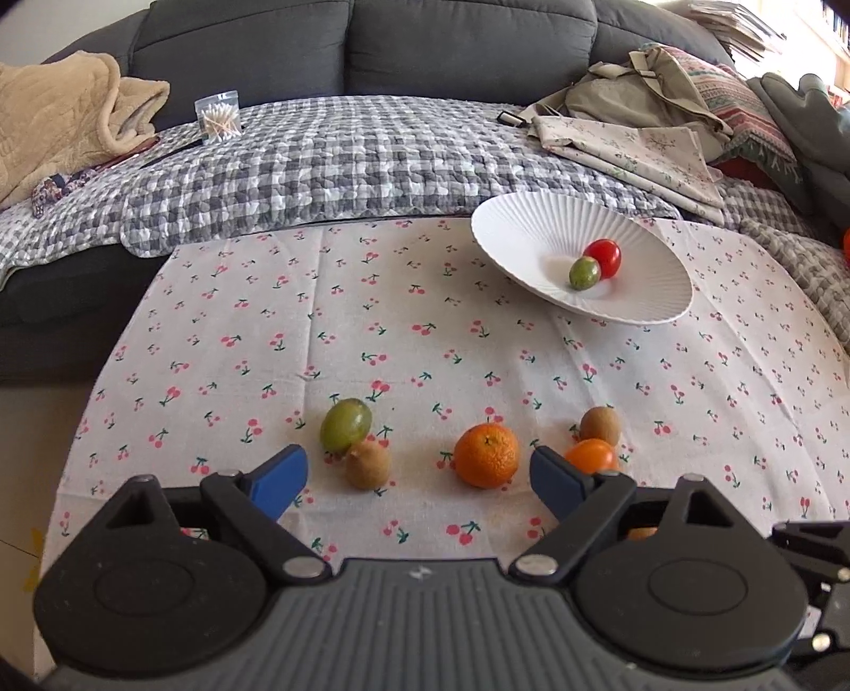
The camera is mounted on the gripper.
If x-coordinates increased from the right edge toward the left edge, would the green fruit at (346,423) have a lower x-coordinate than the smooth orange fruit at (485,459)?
no
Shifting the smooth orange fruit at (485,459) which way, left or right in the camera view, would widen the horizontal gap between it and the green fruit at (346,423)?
right
